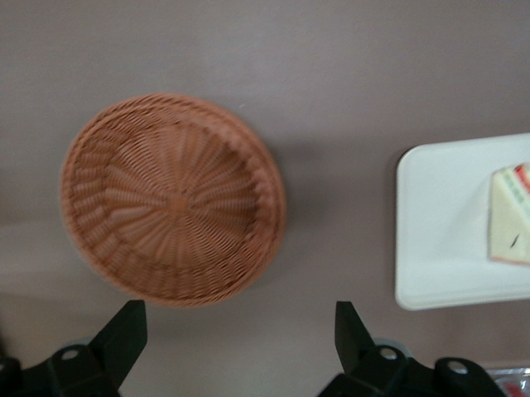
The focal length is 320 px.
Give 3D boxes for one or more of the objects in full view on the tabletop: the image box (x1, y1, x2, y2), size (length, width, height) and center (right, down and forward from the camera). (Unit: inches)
- brown wicker basket: [60, 93, 286, 307], [11.1, 11.1, 2.4], [-4.7, 0.4, 17.4] in

